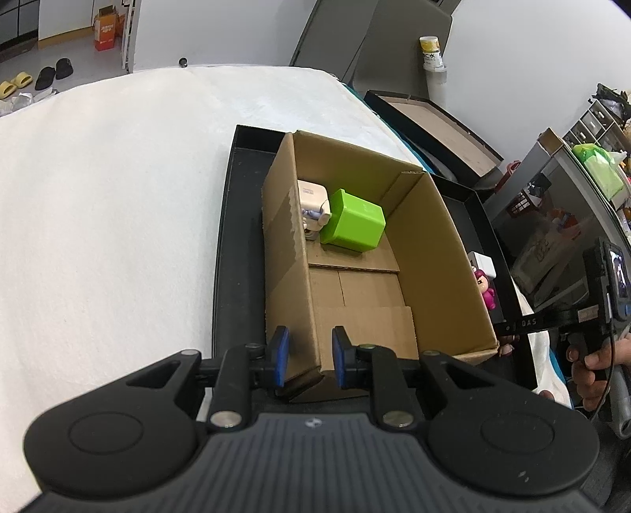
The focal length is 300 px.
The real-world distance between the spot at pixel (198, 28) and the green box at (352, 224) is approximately 1.452 m.
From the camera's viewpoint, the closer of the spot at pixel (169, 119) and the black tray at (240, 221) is the black tray at (240, 221).
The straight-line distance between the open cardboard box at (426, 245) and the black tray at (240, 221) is 0.190 m.
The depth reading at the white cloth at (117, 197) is 0.258 m.
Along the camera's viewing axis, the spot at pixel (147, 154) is 0.303 m out.
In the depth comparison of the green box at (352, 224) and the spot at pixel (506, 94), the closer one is the green box at (352, 224).
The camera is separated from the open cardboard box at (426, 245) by 0.283 m.
